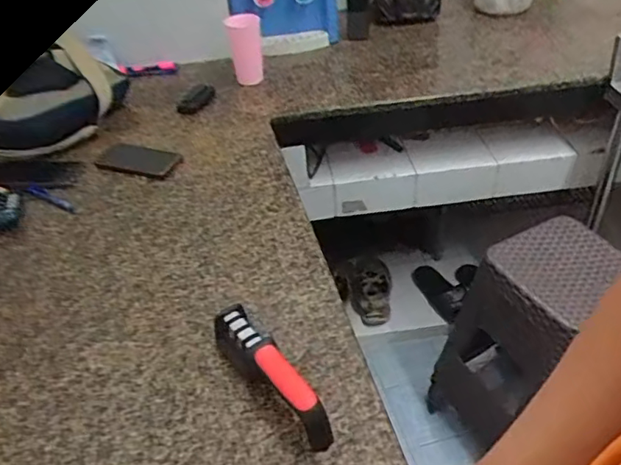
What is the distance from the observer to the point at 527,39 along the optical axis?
1.386 meters

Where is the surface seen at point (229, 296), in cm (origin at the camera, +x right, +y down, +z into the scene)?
(-11.6, 9.3, 82.3)

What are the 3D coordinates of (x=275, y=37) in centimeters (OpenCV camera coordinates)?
(-8.9, -49.8, 145.8)

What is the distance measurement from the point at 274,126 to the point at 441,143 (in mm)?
420

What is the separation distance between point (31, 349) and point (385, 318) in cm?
120.0

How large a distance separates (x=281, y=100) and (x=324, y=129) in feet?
0.381

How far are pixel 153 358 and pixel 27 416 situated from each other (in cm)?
15.7

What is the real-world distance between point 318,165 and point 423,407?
0.799 metres

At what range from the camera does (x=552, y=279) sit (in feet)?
3.881

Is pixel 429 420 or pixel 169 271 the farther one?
pixel 429 420

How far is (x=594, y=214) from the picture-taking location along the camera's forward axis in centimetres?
139.6

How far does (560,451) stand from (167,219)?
28.99 inches

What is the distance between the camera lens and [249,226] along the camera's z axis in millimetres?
943

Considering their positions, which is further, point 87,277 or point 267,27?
point 267,27

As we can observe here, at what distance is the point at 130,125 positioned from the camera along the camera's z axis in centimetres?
127.0

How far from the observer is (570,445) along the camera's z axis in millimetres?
400

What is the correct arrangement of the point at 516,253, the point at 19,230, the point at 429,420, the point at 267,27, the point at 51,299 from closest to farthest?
the point at 51,299
the point at 19,230
the point at 516,253
the point at 267,27
the point at 429,420

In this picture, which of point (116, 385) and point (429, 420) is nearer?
point (116, 385)

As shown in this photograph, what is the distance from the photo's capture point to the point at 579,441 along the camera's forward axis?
0.398m

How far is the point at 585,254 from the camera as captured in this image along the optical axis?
1223 mm

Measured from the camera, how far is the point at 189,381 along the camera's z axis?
713mm

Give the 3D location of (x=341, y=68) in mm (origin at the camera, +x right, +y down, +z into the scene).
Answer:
(75, -396, 1377)

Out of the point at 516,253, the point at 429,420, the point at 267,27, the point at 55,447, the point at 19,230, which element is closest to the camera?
the point at 55,447
